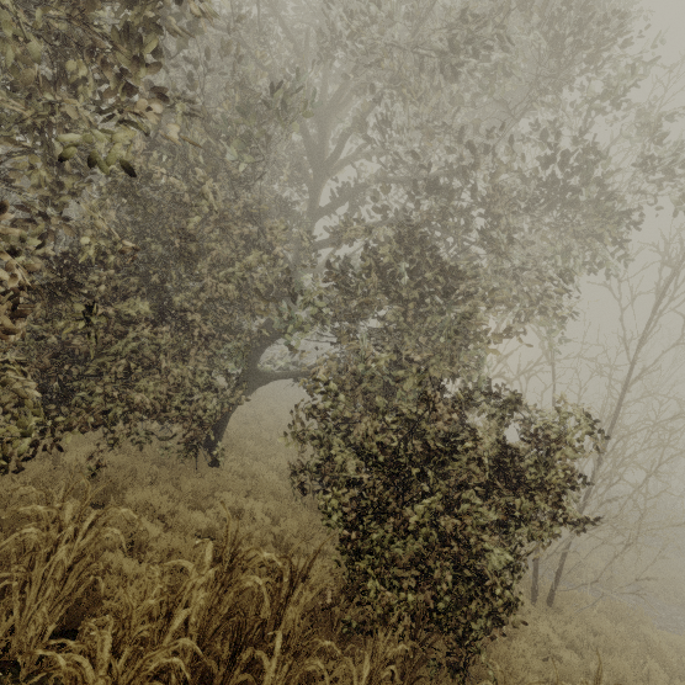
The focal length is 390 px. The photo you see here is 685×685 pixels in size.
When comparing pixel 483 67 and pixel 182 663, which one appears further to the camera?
pixel 483 67

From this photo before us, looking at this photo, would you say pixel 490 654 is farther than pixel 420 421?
Yes

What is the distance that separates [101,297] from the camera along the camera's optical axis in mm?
5714

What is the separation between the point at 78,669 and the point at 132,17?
4.68 meters

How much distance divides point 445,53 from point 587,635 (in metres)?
11.8

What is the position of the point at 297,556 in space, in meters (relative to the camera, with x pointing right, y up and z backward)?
(-0.85, -4.06, -7.33)

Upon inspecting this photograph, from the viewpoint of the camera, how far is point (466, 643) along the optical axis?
4.53 metres

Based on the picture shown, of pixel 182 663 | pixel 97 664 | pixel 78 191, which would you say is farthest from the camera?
pixel 78 191

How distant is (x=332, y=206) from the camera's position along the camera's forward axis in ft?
34.6

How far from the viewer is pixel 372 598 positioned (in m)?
4.72

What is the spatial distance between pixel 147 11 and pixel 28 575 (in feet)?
17.3

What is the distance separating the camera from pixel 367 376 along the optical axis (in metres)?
6.32

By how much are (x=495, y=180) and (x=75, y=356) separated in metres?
7.63

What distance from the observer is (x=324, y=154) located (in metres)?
10.7

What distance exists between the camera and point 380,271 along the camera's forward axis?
6.71 m

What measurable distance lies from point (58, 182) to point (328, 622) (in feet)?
20.9

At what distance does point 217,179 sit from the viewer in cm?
689

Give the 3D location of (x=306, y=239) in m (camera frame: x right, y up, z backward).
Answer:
(-0.75, 2.12, -8.31)

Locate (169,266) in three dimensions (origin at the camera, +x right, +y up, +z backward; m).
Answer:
(-3.01, 1.31, -6.99)

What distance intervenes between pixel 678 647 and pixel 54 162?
15.6 metres

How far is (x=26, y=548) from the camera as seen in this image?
14.2 ft

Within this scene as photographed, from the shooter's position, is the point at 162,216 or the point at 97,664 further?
the point at 162,216

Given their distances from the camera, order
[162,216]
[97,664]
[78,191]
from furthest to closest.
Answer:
[162,216] > [78,191] > [97,664]
